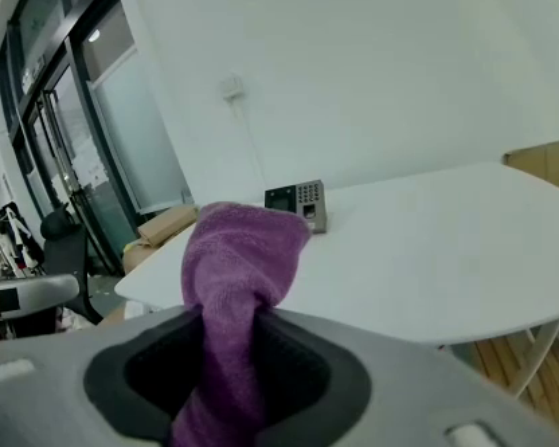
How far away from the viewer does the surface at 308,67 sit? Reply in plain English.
66.3cm.

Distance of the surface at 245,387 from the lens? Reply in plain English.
Roughly 9.0cm.

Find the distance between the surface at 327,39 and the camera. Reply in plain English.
I'd estimate 60.7cm.

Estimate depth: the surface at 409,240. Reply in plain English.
Estimated at 38.0cm.

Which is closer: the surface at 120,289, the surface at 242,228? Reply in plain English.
The surface at 242,228 is in front.

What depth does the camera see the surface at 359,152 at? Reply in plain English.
Maybe 77.5cm.

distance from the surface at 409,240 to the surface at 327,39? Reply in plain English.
About 73.6cm, straight-line.

